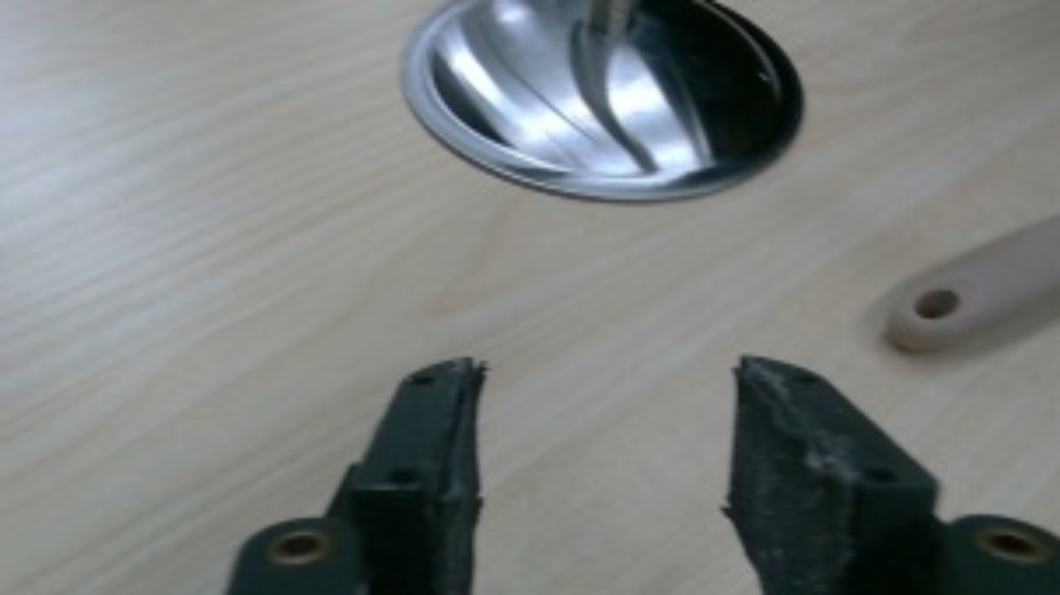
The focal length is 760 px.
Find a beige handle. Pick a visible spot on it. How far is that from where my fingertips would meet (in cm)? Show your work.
Where the fingertips would meet: at (610, 414), depth: about 11.4 cm
Beige handle: at (1026, 267), depth: about 21.4 cm
Ahead = object depth - fingertip depth = 21.4 - 11.4 = 10.0 cm
Right of the fingertips: about 12.7 cm
Down from the fingertips: about -3.5 cm
Straight-line distance = sqrt(ahead^2 + right^2 + down^2) = sqrt(10.0^2 + 12.7^2 + (-3.5)^2) = 16.5 cm
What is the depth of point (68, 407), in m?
0.17
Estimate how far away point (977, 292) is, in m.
0.21
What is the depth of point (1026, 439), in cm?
19.2
